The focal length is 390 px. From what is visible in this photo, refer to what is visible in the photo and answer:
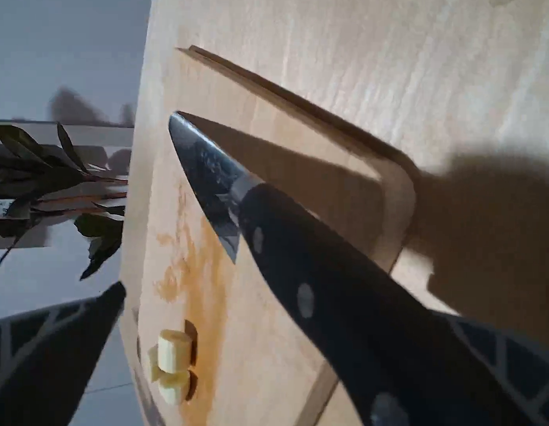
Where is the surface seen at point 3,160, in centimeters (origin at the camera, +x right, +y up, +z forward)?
(-94.8, 17.9, 122.1)

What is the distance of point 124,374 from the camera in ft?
7.630

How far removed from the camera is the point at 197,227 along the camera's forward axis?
262 millimetres

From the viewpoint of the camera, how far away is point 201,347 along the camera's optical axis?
0.877 feet

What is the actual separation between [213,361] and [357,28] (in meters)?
0.211

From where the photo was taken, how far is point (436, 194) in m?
0.128

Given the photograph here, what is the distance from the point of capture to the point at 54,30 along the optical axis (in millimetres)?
1256

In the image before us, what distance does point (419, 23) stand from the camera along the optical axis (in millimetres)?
127

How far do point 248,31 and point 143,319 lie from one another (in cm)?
31.9

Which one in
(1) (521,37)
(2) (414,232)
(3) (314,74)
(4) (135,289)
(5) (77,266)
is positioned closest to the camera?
(1) (521,37)

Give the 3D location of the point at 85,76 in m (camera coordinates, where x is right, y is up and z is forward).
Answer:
(-0.743, 0.535, 1.409)

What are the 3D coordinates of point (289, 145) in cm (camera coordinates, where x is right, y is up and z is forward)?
(0.7, 2.9, 16.5)

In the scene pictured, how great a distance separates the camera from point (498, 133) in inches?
4.27

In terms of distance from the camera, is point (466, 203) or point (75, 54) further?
point (75, 54)

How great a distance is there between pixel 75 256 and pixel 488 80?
2.086m

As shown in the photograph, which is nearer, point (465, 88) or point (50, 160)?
point (465, 88)

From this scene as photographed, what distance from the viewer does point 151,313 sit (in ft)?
1.245

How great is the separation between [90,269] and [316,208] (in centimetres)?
144.9

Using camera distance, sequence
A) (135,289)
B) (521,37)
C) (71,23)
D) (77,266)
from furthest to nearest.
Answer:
1. (77,266)
2. (71,23)
3. (135,289)
4. (521,37)

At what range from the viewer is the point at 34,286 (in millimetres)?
1862

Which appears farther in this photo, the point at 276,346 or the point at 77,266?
the point at 77,266

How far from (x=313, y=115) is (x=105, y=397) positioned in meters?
2.627

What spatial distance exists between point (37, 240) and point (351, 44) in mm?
1720
